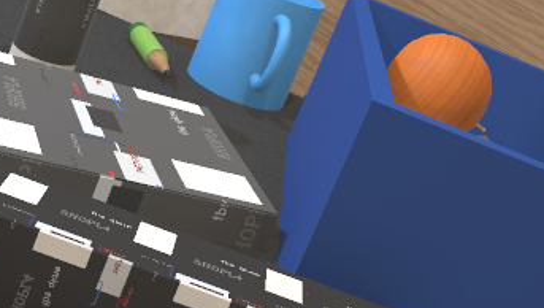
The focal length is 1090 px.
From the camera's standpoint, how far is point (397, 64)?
70.9 centimetres

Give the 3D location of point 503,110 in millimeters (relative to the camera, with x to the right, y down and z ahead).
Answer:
(167, -31, 781)

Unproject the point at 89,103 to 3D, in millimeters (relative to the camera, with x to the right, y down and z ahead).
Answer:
(-105, -29, 635)

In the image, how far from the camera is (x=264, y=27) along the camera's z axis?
820 millimetres

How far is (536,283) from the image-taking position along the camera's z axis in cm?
50.9

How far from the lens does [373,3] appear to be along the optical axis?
761 millimetres

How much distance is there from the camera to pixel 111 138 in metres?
0.598

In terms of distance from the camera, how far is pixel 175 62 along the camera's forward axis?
34.46 inches

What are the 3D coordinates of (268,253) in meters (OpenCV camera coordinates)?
(-0.002, 0.054, 0.600)

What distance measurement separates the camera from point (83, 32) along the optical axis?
0.707 meters

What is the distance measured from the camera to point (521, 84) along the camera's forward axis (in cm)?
77.5

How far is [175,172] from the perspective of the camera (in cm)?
58.9
